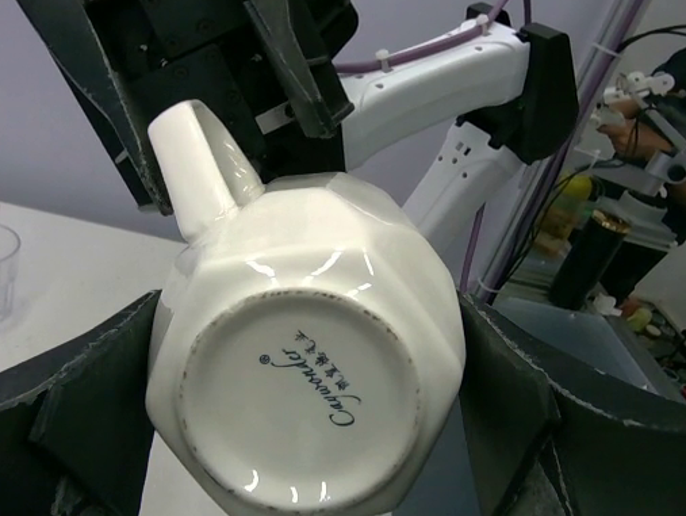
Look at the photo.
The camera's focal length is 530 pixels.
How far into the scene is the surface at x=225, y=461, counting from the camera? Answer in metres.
0.106

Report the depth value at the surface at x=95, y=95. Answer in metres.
0.183

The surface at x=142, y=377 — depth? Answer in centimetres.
12.6

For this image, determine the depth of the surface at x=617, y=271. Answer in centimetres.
145.1

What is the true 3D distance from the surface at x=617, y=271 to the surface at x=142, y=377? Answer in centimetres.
155.0

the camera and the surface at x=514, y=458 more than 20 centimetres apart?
No.

